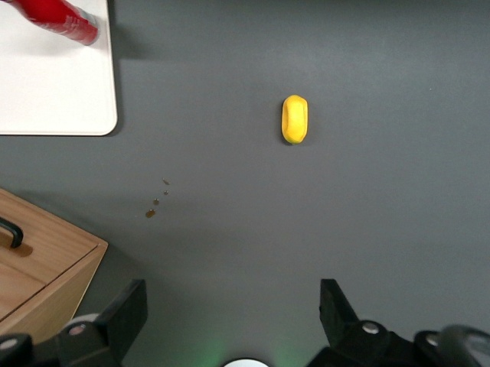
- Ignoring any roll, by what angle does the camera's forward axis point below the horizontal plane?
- About 77°.
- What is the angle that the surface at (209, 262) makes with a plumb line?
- About 90°.
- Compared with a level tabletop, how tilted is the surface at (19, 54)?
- About 1°.
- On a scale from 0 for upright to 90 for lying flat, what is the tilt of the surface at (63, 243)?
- About 0°.
